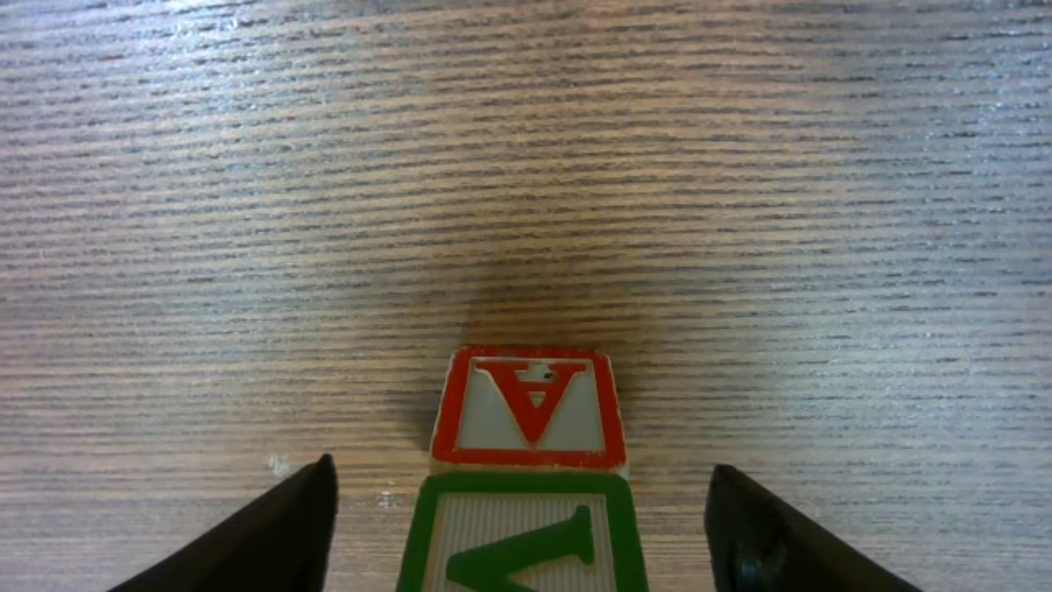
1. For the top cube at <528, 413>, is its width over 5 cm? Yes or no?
No
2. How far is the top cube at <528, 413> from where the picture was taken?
I'd estimate 8.7 cm.
